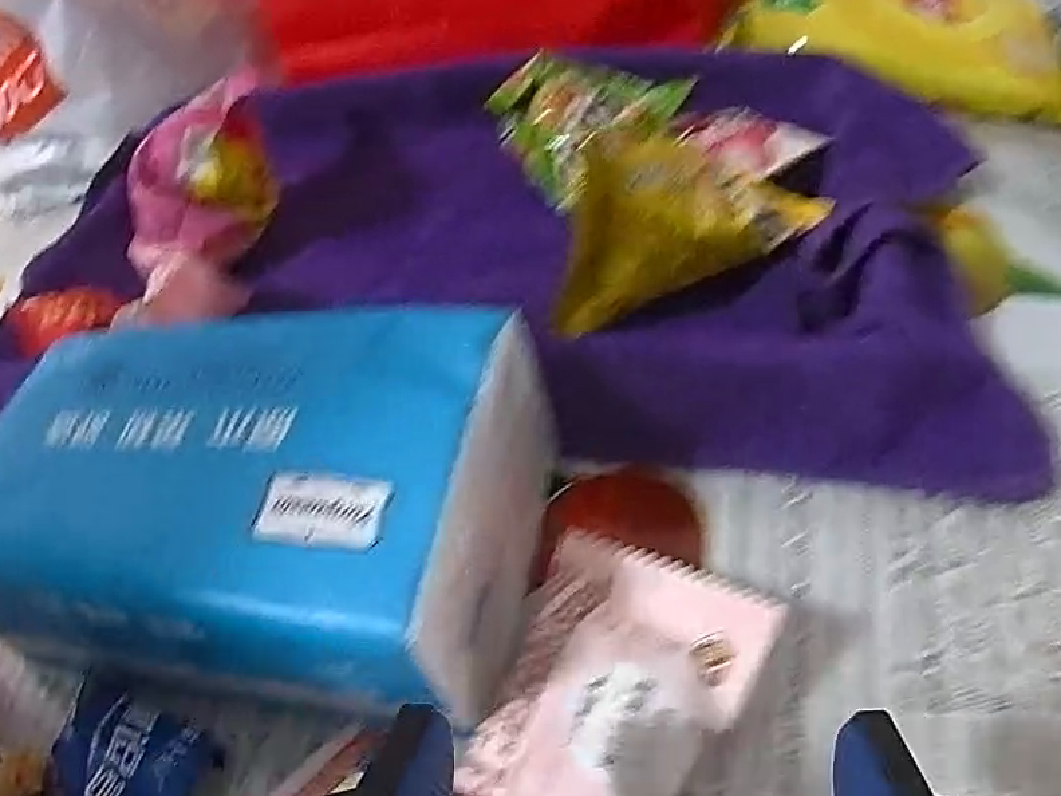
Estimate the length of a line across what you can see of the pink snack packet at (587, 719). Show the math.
True size ≈ 4.1 cm
Endpoints: (506, 683), (693, 767)
Size in the image = √((693 - 506)² + (767 - 683)²) = 205 px
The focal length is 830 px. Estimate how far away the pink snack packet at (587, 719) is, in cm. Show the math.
Depth = focal length · true size / size in the image = 830 · 4.1 / 205 = 16.6 cm
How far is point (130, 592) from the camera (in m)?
0.14
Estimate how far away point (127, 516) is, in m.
0.15
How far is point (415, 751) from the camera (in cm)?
9.8
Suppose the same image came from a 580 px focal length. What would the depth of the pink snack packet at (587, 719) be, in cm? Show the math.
Depth = focal length · true size / size in the image = 580 · 4.1 / 205 = 11.6 cm
